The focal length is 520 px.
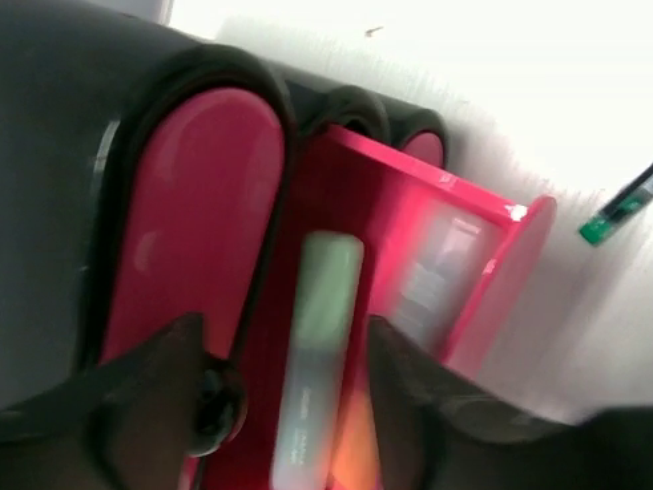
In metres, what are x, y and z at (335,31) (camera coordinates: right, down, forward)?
(0.005, -0.119, 0.295)

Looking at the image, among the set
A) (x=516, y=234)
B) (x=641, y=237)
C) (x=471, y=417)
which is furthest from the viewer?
(x=641, y=237)

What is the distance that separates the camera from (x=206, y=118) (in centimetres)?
12.9

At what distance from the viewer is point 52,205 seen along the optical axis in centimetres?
13.1

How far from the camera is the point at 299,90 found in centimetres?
17.9

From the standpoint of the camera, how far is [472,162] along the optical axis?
0.255m

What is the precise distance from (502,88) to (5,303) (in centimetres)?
21.9

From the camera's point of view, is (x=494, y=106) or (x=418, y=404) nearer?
(x=418, y=404)

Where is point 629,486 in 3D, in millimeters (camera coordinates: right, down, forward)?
(20, 16, 35)

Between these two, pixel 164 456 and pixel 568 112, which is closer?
pixel 164 456

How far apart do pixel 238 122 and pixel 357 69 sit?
0.551 ft

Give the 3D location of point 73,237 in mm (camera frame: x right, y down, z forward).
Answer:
(-63, -2, 126)

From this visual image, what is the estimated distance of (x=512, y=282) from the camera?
0.161 m

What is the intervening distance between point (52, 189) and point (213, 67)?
5.1cm

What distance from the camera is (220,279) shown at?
0.156 meters

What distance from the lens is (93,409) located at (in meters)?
0.077

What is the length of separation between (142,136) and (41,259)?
0.047 m

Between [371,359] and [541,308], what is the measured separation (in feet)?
0.452

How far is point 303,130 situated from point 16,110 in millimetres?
83

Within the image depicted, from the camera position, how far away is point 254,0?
32.8 centimetres

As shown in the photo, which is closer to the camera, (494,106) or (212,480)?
(212,480)

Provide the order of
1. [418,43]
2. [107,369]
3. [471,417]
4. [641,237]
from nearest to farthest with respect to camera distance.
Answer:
1. [471,417]
2. [107,369]
3. [641,237]
4. [418,43]

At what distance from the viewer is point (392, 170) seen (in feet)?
0.613
